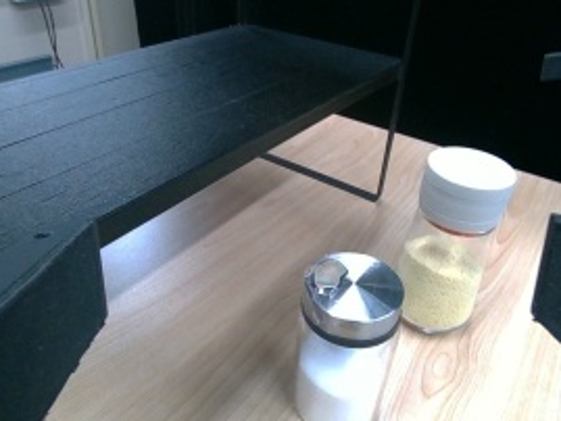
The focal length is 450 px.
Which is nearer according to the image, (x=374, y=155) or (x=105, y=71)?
(x=105, y=71)

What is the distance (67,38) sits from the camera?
162.3 cm

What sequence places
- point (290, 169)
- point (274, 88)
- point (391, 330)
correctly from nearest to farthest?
point (391, 330), point (274, 88), point (290, 169)

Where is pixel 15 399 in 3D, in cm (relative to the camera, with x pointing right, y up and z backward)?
(-4.0, -2.8, -6.7)

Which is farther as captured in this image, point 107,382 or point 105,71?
point 105,71

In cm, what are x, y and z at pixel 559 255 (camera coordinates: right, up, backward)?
(5.4, -0.9, -8.9)

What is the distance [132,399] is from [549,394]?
29.6 centimetres

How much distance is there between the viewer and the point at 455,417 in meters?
0.31

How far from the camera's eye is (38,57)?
1573mm

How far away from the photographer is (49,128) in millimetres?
284

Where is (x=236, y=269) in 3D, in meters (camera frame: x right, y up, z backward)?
(-0.042, -0.056, -0.427)

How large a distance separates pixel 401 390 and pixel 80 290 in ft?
0.96

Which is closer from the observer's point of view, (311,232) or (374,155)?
(311,232)

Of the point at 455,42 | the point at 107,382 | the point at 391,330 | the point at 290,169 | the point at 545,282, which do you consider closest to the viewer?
the point at 545,282

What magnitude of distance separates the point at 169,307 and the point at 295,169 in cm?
28.0

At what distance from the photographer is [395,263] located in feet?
1.47

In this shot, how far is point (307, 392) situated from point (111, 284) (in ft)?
0.68

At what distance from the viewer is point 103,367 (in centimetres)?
32.8

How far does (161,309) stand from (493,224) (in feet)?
0.87

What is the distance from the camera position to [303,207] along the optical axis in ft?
1.72

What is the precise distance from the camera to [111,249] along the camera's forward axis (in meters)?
0.44

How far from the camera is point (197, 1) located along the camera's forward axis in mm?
1512

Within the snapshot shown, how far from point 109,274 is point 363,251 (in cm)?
24.6
